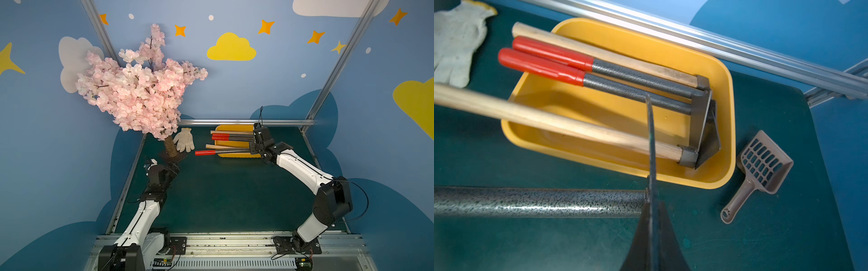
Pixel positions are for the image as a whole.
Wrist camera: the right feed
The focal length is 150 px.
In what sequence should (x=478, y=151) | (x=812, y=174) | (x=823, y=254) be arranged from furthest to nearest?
(x=812, y=174)
(x=823, y=254)
(x=478, y=151)

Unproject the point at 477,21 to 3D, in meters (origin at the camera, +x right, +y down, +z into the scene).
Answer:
(-0.383, -0.226, 0.336)

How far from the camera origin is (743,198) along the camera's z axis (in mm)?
284

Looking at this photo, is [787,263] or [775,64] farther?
[775,64]

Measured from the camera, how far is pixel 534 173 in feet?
0.846

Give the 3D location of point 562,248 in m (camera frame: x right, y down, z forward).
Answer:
(-0.133, 0.164, 0.229)

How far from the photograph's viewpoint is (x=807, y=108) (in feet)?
1.379

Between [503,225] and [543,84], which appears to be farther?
[543,84]

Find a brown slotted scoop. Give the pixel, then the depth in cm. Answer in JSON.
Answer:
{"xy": [763, 164], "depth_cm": 33.2}

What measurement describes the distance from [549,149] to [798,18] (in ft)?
1.529

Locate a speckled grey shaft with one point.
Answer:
(539, 202)

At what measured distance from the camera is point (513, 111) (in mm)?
199

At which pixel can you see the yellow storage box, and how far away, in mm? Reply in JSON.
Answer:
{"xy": [645, 47], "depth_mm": 318}

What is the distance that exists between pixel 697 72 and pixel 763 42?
5.79 inches

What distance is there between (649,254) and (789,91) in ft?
1.844

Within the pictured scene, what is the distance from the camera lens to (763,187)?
0.289m

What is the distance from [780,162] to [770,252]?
0.164 m

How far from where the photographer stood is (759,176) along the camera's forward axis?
319 mm

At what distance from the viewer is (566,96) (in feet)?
1.010

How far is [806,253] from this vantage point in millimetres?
291
